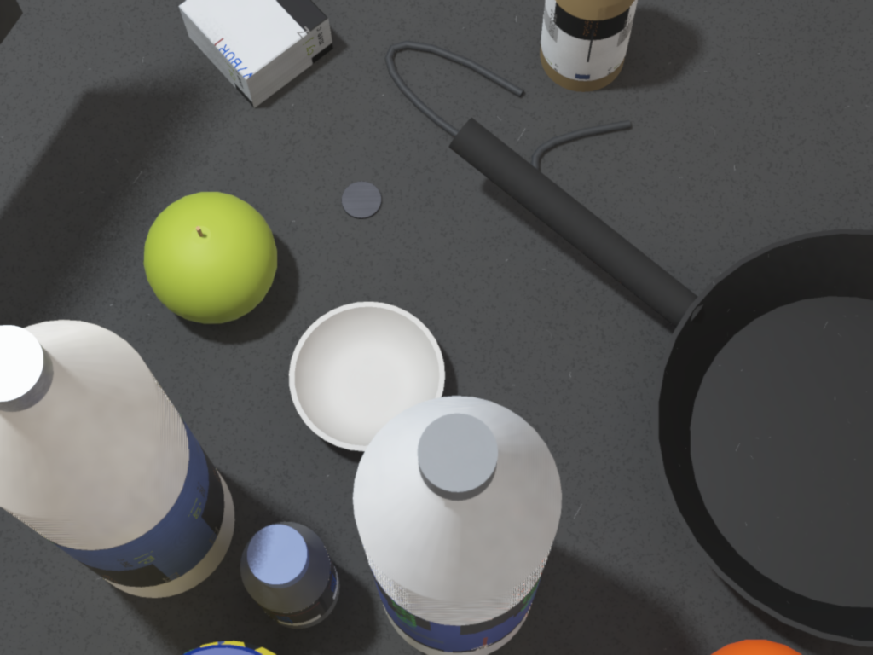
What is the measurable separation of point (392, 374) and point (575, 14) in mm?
236

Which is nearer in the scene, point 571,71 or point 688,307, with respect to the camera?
point 688,307

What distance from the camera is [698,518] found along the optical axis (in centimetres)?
83.1

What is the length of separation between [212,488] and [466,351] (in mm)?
188

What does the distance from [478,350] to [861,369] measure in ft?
0.74

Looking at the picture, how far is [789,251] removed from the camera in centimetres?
86.4

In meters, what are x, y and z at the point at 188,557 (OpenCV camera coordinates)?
(-0.131, 0.122, 0.787)

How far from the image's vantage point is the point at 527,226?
915 mm

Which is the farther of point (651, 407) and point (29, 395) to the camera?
point (651, 407)

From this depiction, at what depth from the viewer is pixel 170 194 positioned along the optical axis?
0.92m

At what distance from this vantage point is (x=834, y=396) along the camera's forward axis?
87.4 centimetres

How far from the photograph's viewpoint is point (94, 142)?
93.6cm

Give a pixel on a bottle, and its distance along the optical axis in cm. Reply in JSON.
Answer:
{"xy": [290, 575], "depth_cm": 73.7}

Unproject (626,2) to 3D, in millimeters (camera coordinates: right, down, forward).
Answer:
(109, -187, 851)

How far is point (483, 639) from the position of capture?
2.471 ft

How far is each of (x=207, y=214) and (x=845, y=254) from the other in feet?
1.22

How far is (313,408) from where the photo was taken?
2.839ft

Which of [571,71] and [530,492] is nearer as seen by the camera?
[530,492]
